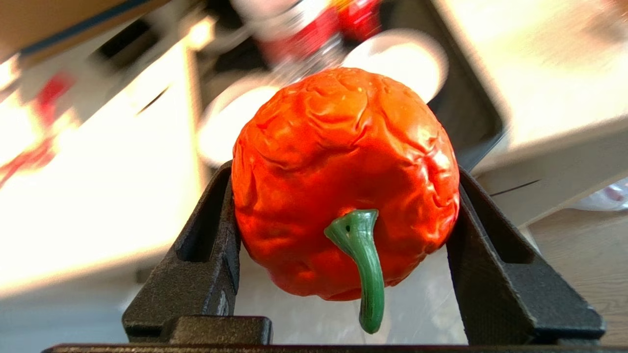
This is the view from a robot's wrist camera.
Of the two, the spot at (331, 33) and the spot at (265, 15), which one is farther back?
the spot at (331, 33)
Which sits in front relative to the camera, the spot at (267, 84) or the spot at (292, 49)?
the spot at (292, 49)
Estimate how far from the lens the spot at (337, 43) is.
~34.4 centimeters
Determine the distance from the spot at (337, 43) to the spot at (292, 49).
~6.3 centimeters
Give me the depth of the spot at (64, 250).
~39.0 centimeters
